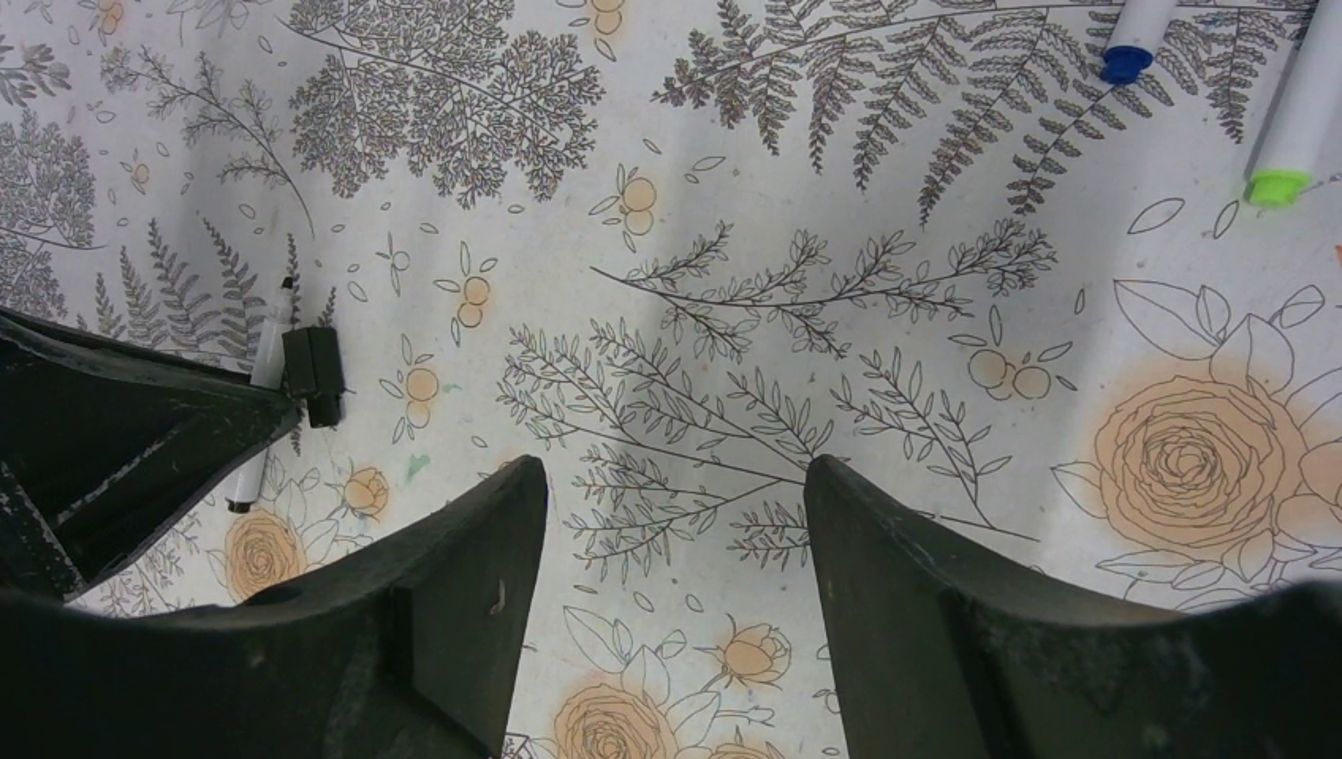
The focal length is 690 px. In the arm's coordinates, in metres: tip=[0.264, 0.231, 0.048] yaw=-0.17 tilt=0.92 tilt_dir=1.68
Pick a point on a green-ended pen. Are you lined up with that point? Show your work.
Green-ended pen: at (1298, 130)
Spot straight below the gripper: (728, 452)
Error right in the image ≈ 0.125 m
Error up in the image ≈ 0.071 m
Image right, in the arm's axes = (cos(yaw), sin(yaw)) = (cos(-0.17), sin(-0.17)) = (0.986, -0.169)
Image up, in the arm's axes = (-sin(yaw), cos(yaw)) = (0.169, 0.986)
Move = error right × image right + error up × image up = 0.125 × (0.986, -0.169) + 0.071 × (0.169, 0.986) = (0.135, 0.049) m
New position = tip + move = (0.264, 0.231) + (0.135, 0.049) = (0.399, 0.280) m
Distance to move = √(0.135² + 0.049²) = 0.144 m
Lined up (within 0.02 m)? 0.144 ≥ 0.02, so no
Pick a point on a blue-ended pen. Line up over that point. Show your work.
Blue-ended pen: at (1116, 75)
Spot straight below the gripper: (728, 452)
Error right in the image ≈ 0.093 m
Error up in the image ≈ 0.089 m
Image right, in the arm's axes = (cos(yaw), sin(yaw)) = (cos(-0.17), sin(-0.17)) = (0.986, -0.169)
Image up, in the arm's axes = (-sin(yaw), cos(yaw)) = (0.169, 0.986)
Move = error right × image right + error up × image up = 0.093 × (0.986, -0.169) + 0.089 × (0.169, 0.986) = (0.107, 0.072) m
New position = tip + move = (0.264, 0.231) + (0.107, 0.072) = (0.371, 0.303) m
Distance to move = √(0.107² + 0.072²) = 0.129 m
Already lined up (within 0.02 m)? 0.129 ≥ 0.02, so no
